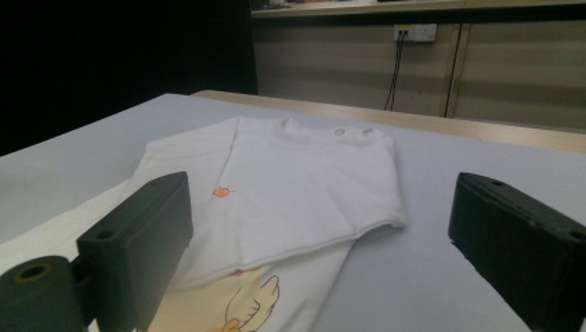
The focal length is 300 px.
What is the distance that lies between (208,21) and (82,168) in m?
0.900

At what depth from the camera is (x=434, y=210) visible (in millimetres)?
251

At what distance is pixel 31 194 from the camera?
0.342m

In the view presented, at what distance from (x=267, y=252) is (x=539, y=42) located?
1.408 m

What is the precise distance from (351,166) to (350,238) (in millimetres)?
105

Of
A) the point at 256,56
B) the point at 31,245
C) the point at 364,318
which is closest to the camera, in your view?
the point at 364,318

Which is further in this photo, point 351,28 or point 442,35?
point 351,28

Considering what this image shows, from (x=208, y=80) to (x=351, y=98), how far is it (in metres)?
0.762

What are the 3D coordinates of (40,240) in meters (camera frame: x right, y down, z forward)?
(-0.224, 0.067, 0.265)

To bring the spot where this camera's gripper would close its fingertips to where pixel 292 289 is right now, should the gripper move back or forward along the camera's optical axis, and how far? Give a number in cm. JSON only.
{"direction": "forward", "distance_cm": 8.6}

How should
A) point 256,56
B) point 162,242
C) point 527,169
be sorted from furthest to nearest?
point 256,56, point 527,169, point 162,242

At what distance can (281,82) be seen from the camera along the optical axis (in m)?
1.746

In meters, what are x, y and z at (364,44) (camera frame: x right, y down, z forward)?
(0.340, -0.569, 1.418)

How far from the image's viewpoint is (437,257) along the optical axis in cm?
21.2

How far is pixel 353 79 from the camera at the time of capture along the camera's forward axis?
5.002 feet

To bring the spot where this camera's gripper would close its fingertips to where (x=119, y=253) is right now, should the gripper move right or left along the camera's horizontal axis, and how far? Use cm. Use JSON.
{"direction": "left", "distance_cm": 4.3}

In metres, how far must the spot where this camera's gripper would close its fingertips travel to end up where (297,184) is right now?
0.191

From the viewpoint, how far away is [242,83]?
135.4cm

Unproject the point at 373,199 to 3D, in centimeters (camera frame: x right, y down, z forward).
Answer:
(7.2, 3.1, 26.7)

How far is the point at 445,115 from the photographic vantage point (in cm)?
141.2

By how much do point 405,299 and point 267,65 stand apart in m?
1.696

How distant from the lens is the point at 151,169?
0.348 metres

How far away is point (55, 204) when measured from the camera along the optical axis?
318mm

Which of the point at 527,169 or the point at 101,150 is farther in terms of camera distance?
the point at 101,150

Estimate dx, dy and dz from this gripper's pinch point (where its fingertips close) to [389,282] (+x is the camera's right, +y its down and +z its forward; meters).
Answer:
(0.055, 0.072, 0.087)

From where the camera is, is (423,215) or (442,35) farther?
(442,35)

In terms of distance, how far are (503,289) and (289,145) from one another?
310 millimetres
